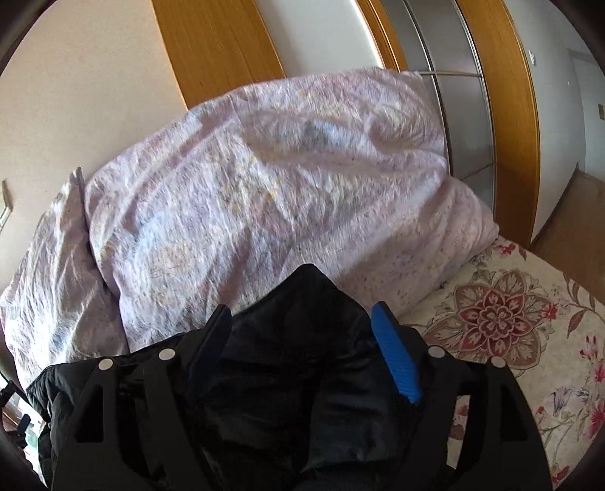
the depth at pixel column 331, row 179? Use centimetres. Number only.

22.9

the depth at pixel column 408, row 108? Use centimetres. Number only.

27.7

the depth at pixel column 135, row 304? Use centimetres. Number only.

22.3

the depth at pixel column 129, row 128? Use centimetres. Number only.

27.6

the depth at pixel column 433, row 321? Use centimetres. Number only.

24.5

